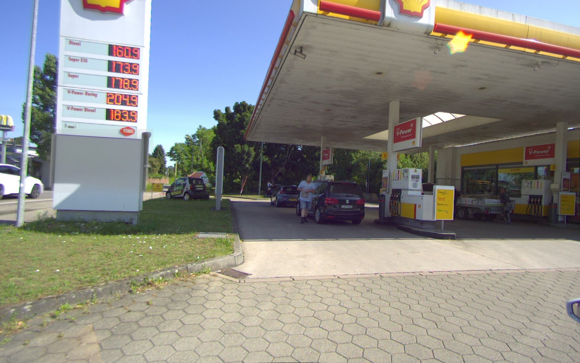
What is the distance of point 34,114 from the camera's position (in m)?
52.1

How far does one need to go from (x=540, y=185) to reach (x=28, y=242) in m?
19.2

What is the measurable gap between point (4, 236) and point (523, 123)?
20.0 metres

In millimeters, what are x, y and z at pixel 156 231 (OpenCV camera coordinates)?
(-3287, 1117, 7222)

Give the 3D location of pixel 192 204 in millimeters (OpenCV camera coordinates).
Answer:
(-4686, 968, 14047)

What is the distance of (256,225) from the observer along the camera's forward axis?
960cm

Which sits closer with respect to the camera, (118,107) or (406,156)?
(118,107)

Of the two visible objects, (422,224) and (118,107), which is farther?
(422,224)

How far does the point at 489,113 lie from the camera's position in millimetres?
13450

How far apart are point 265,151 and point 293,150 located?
541 centimetres

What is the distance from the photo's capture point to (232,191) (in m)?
39.2

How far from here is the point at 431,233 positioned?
8905 millimetres

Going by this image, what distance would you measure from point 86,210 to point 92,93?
9.56ft

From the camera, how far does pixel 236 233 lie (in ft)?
26.2

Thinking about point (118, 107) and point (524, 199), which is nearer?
point (118, 107)

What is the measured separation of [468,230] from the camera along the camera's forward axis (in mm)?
10177

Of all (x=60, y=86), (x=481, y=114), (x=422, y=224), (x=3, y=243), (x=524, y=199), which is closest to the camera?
(x=3, y=243)

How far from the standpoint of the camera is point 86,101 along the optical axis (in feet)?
25.1

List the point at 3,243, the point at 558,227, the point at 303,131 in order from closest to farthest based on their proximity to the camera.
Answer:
the point at 3,243 → the point at 558,227 → the point at 303,131

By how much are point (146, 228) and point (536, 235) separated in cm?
1182

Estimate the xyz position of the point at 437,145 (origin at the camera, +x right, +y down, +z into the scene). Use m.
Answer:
(11.35, -2.89, 23.18)

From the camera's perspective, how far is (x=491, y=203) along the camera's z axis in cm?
1414

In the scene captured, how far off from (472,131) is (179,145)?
4856 centimetres
